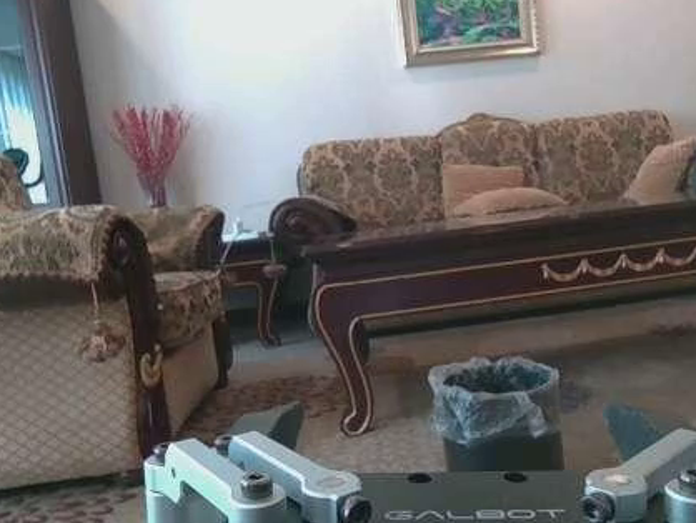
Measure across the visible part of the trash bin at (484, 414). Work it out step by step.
Physical size ≈ 21.7 cm
Edges: (432, 417), (558, 411)
Size in pixels = √((558 - 432)² + (417 - 411)²) = 126 px
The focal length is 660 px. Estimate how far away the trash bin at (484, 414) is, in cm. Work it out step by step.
Depth = focal length × physical size / size in pixels = 660 × 21.7 / 126 = 113.7 cm
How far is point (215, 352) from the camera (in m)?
2.35
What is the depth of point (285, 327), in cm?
350.2
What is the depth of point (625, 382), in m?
1.93
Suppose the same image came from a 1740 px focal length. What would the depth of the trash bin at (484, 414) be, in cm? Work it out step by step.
Depth = focal length × physical size / size in pixels = 1740 × 21.7 / 126 = 299.7 cm
